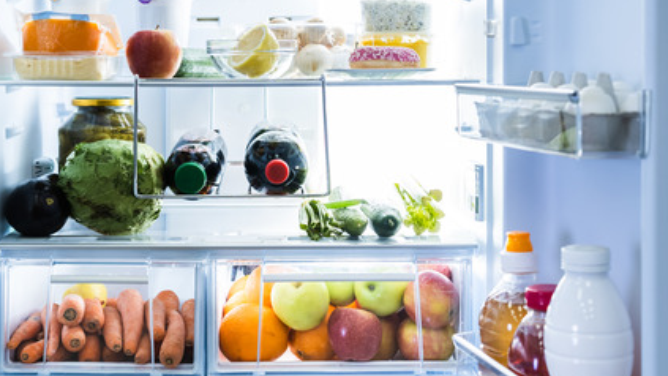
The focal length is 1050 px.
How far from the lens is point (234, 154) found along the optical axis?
7.33 feet

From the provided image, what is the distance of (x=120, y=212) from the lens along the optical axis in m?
2.01

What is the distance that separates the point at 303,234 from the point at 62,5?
2.19ft

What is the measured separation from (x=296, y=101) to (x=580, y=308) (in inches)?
36.5

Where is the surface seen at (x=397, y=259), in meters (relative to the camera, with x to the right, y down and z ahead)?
(0.12, 0.14, 2.02)

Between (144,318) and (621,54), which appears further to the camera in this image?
(144,318)

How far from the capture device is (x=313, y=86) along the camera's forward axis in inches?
77.1

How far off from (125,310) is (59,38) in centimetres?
53

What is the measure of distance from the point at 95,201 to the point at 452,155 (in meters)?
0.76

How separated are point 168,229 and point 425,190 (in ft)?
1.90

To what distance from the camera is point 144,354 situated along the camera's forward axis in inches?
77.6

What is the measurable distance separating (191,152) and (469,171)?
1.81ft

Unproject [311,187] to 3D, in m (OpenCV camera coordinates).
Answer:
(-0.04, 0.00, 2.06)

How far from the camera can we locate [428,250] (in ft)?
6.57

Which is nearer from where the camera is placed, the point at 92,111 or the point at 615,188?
the point at 615,188

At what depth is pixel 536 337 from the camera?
145 cm

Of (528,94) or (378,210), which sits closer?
(528,94)

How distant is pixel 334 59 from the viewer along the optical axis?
2.04m

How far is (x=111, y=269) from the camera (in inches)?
78.5

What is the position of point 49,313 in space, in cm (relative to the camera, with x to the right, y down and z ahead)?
(-54, 24, 196)

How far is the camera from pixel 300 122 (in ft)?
6.81
